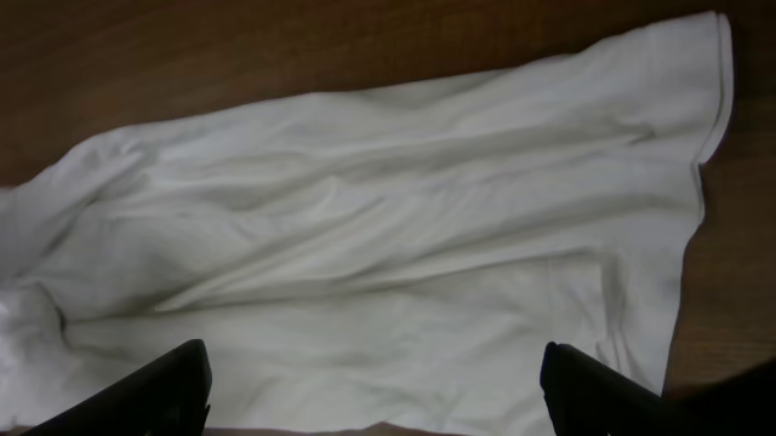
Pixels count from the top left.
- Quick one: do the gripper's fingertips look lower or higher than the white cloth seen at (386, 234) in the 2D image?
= lower
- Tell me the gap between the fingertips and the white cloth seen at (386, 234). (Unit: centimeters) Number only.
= 16
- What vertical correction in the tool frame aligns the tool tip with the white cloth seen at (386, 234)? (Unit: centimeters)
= down 4
